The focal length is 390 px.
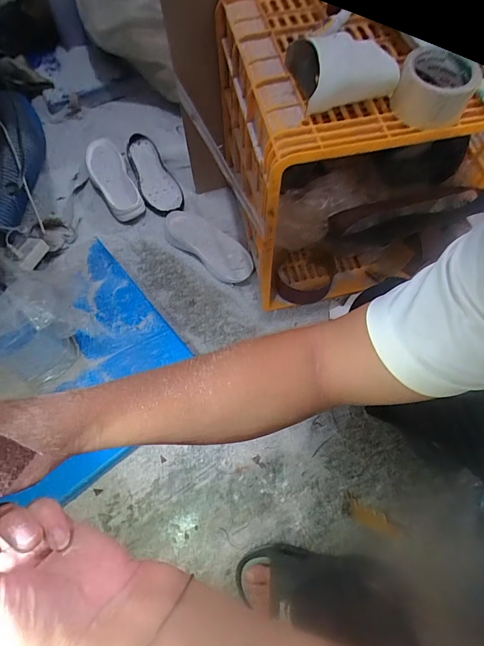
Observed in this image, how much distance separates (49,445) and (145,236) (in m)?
0.876

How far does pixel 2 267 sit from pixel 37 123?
2.691 ft

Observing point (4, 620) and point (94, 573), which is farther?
point (94, 573)

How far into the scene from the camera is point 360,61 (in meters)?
0.492

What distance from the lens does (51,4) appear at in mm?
1193

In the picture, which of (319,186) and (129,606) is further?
(319,186)

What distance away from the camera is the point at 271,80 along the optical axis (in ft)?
1.878

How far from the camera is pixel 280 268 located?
3.144ft

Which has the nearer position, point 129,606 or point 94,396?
point 129,606

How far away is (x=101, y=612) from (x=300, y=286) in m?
0.813

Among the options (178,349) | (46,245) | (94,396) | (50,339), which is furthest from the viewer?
(46,245)

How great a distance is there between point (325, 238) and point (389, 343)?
0.639 metres

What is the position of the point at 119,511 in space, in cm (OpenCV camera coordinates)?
(-24.6, 37.7, 77.3)

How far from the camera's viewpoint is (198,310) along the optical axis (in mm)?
959

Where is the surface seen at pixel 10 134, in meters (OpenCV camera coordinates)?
(-0.648, -0.526, 1.080)

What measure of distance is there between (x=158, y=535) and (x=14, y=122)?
3.793 ft

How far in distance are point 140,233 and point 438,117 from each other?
776 millimetres

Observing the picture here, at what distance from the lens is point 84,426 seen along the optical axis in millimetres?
267

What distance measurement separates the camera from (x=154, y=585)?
0.215m

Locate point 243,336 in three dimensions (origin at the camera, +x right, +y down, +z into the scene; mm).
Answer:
(4, 33, 922)

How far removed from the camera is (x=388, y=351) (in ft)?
1.007

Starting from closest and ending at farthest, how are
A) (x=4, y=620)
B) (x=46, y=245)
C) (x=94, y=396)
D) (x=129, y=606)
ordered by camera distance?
1. (x=4, y=620)
2. (x=129, y=606)
3. (x=94, y=396)
4. (x=46, y=245)

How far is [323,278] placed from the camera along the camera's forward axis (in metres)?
0.946
